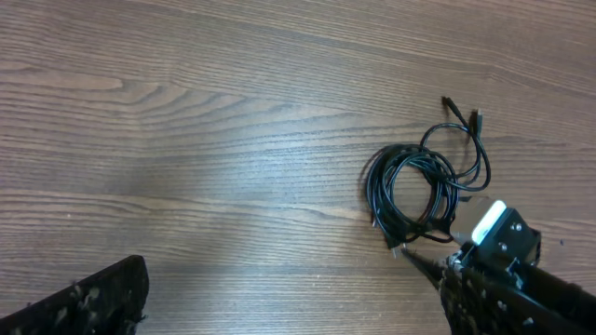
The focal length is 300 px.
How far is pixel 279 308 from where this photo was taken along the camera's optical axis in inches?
13.72

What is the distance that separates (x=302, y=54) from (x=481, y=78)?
27.4 cm

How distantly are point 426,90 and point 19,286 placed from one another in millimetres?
513

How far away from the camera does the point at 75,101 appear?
1.014ft

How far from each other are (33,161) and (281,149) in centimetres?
25.1

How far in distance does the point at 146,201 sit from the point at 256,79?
0.183 metres

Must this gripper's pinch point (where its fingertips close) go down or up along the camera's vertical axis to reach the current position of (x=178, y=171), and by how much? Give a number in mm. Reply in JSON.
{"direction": "up", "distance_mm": 30}

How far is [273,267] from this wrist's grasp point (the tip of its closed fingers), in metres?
0.268

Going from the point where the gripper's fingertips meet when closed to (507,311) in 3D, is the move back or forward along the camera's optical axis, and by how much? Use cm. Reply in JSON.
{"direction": "back", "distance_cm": 2.8}

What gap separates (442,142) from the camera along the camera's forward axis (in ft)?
1.371

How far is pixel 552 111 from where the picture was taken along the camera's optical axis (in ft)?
1.554

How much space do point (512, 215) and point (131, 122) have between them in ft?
1.198

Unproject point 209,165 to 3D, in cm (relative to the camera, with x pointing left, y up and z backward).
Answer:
(10.0, 0.3, -33.9)

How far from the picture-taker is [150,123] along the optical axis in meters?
0.326

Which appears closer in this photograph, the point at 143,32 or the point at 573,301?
the point at 573,301

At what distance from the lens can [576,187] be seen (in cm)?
47.6

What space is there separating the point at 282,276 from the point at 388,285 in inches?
5.49

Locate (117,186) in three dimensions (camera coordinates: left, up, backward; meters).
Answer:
(0.189, -0.019, -0.314)

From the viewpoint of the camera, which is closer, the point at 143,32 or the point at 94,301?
the point at 94,301

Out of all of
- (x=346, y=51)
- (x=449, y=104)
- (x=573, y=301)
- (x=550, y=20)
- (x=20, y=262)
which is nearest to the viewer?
(x=573, y=301)

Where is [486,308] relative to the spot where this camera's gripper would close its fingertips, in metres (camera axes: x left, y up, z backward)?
(-0.048, -0.001, 0.021)

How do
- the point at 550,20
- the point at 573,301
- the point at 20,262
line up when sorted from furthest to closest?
the point at 550,20 → the point at 20,262 → the point at 573,301

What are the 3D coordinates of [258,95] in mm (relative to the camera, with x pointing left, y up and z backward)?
(48, 86, -357)

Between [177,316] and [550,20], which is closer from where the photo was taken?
[177,316]

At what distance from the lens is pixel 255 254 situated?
0.345 metres

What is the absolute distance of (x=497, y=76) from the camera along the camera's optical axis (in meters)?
0.450

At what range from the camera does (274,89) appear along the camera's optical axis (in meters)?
0.363
